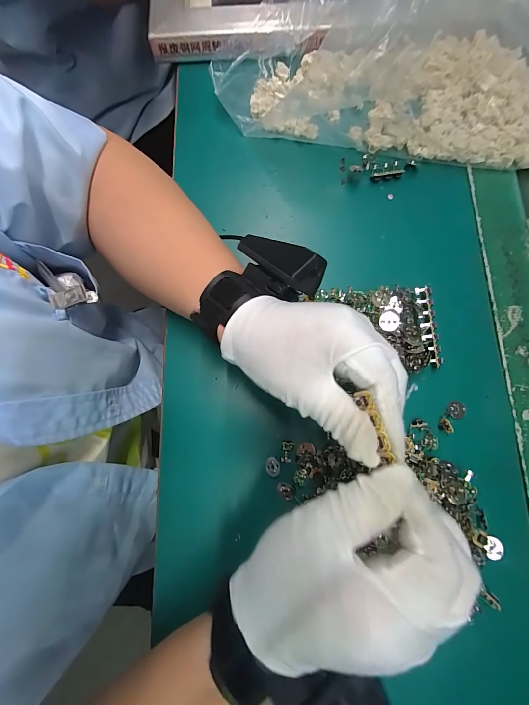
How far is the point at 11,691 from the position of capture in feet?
0.518

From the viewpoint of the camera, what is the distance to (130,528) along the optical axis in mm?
269

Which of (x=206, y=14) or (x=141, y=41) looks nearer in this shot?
(x=206, y=14)

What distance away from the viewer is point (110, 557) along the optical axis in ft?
0.803

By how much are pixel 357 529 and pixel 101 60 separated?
2.134 feet

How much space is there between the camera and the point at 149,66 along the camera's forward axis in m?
0.457

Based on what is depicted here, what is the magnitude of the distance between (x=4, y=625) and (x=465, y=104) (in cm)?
54.8

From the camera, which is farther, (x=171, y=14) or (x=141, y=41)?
(x=141, y=41)

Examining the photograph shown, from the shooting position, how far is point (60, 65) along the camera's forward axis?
0.441 meters

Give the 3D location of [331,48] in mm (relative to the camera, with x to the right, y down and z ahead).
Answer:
(73, -331, 331)

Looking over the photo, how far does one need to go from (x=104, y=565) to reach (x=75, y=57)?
63.8 centimetres

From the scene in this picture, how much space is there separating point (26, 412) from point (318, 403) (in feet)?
0.566

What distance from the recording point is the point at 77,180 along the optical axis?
23.2 centimetres

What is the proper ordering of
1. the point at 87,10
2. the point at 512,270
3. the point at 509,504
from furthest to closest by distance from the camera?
the point at 87,10, the point at 512,270, the point at 509,504

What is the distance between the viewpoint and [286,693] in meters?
0.151

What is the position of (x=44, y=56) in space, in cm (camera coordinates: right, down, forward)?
(-30.9, -41.7, 42.9)

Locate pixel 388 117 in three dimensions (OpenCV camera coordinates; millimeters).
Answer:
(130, -246, 318)

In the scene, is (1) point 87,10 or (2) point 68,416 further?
(1) point 87,10

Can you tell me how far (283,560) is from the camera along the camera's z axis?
0.144 metres

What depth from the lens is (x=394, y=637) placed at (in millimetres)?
117

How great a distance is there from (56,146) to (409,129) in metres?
0.324

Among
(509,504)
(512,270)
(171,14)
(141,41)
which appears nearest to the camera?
(509,504)

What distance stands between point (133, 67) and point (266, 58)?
258 millimetres
